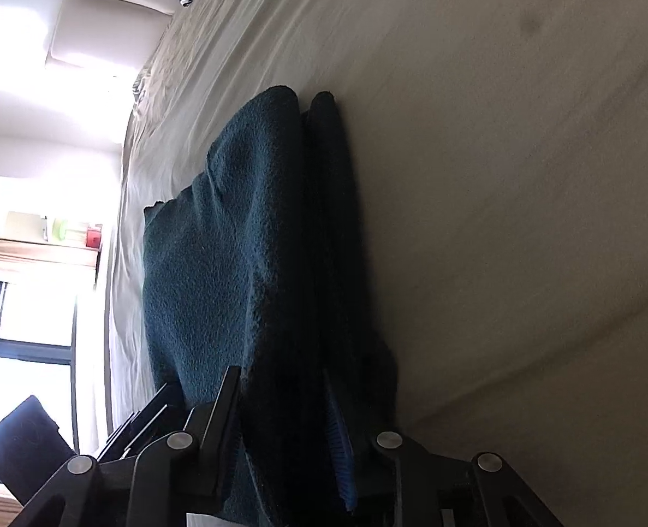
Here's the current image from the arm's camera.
Which one is more distant from the lens: the point at (x=432, y=189) or the point at (x=510, y=311)? point at (x=432, y=189)
depth check: the point at (x=481, y=200) vs the point at (x=364, y=49), which is farther point at (x=364, y=49)
For the point at (x=270, y=467) and the point at (x=176, y=113), whose distance to the camera is larger? point at (x=176, y=113)
Where along the depth axis is the point at (x=291, y=363), counting from the camera in cm? Number only. 10.7
Measure the point at (x=510, y=311) to the point at (x=176, y=113), straight line. In cm, please. Number only. 63.2
